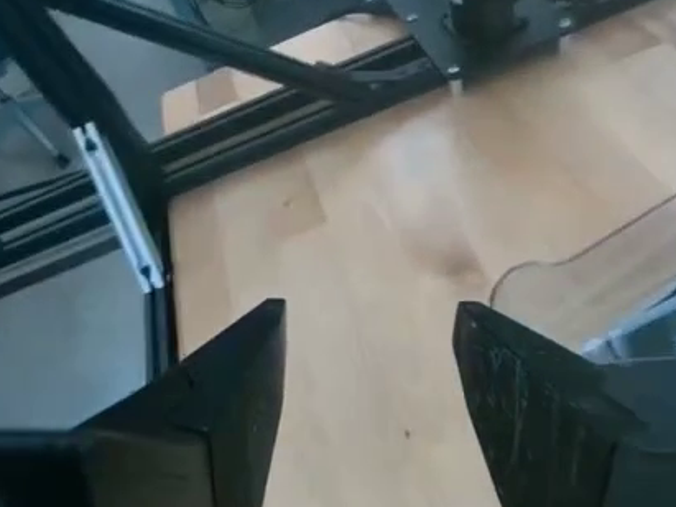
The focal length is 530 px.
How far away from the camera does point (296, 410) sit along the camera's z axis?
1.188ft

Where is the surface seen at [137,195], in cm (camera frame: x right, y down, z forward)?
(-18.9, -5.5, 49.0)

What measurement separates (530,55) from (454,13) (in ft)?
0.267

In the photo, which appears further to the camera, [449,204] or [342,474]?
[449,204]

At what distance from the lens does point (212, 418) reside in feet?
0.204

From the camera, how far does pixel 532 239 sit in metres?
0.389

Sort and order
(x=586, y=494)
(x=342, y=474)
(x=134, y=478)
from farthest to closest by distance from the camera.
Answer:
(x=342, y=474) > (x=586, y=494) > (x=134, y=478)

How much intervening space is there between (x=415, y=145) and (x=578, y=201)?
14.7 cm

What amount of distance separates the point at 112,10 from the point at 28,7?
0.185 ft

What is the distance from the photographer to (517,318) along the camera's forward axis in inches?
14.05

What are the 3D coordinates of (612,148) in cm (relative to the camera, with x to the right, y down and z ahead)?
(21.2, -8.1, 41.5)

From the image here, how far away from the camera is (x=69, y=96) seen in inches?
16.32

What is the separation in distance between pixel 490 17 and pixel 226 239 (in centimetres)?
31.5

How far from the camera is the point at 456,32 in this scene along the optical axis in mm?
512

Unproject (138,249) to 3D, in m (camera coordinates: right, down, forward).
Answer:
(-0.173, -0.004, 0.455)

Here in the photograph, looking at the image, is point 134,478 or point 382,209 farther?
point 382,209

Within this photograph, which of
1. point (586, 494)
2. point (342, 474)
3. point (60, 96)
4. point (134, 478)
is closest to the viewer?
point (134, 478)

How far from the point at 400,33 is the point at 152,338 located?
0.401 m

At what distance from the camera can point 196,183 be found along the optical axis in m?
0.526

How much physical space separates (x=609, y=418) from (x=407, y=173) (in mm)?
406

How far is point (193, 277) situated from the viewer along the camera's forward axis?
0.462m

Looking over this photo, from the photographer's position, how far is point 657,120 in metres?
0.419

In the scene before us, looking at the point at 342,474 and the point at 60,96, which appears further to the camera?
the point at 60,96
